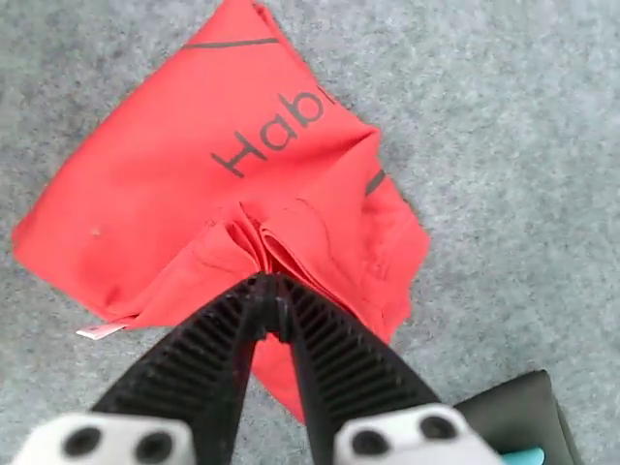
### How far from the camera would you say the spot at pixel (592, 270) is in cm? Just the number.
24.4

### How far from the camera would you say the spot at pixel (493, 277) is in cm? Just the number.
23.9

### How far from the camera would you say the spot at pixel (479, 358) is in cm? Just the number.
25.6

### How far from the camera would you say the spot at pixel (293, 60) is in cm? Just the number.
17.7

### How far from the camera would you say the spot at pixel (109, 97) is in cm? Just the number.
19.3

